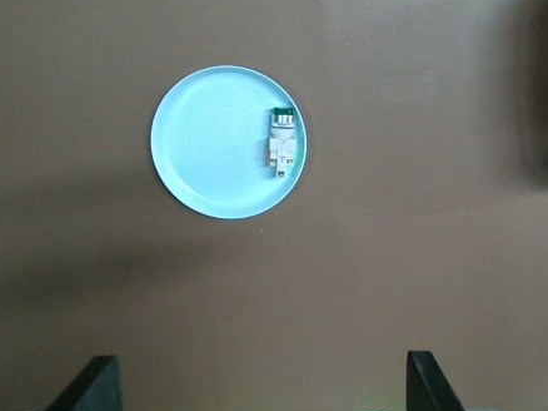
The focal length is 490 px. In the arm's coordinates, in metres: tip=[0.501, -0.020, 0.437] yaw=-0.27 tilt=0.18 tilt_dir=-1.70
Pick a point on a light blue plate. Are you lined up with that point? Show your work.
Light blue plate: at (210, 128)
Spot straight below the gripper: (278, 140)
Gap right in the image ≈ -0.081 m
Gap up in the image ≈ 0.011 m
Image right, in the arm's axes = (cos(yaw), sin(yaw)) = (cos(-0.27), sin(-0.27)) = (0.964, -0.267)
Image up, in the arm's axes = (-sin(yaw), cos(yaw)) = (0.267, 0.964)
Move = gap right × image right + gap up × image up = -0.081 × (0.964, -0.267) + 0.011 × (0.267, 0.964) = (-0.075, 0.032) m
Target = tip + move = (0.501, -0.020) + (-0.075, 0.032) = (0.426, 0.012) m
Distance to move = √((-0.075)² + 0.032²) = 0.082 m
Lined up (within 0.02 m)? 0.082 ≥ 0.02, so no
